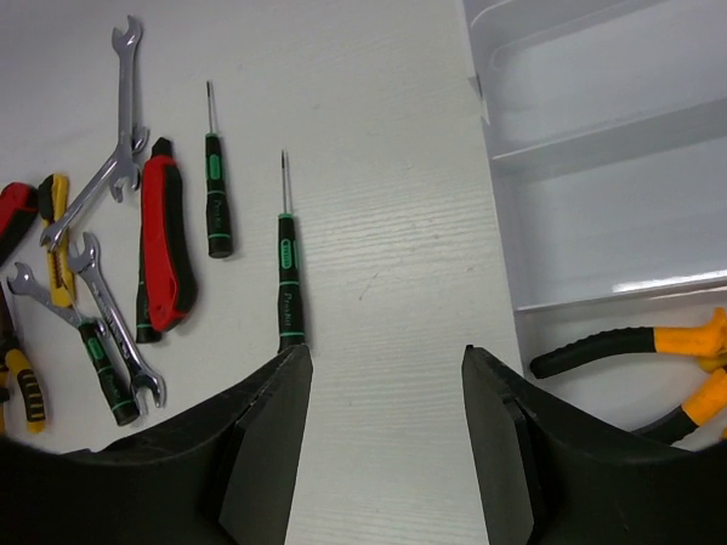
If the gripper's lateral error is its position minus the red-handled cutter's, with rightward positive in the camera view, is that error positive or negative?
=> positive
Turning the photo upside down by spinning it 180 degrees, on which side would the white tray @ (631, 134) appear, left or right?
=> left
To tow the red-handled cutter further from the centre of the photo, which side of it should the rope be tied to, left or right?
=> left
